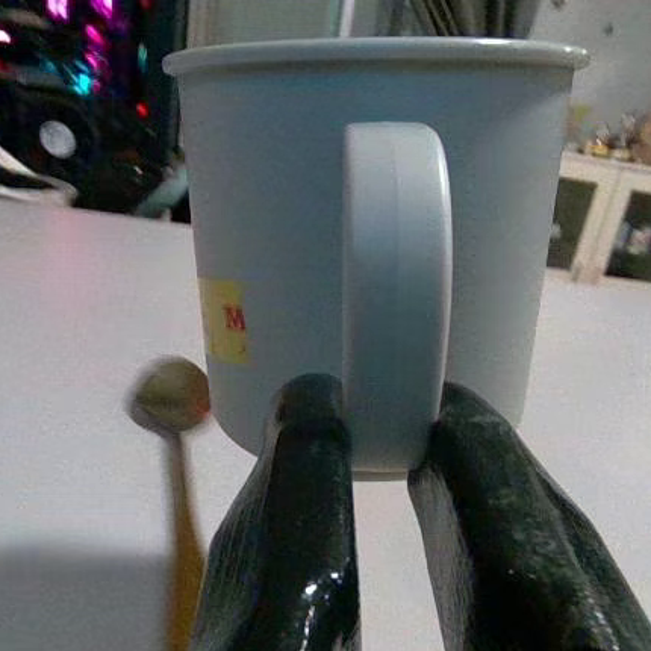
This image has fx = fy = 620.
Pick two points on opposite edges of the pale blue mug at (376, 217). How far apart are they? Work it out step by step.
Actual span ~ 6.4 cm
Edges: (376, 38), (376, 471)
Span in the image = 471 - 38 = 433 px
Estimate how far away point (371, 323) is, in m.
0.079
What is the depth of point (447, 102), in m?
0.099
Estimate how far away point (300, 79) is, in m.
0.100
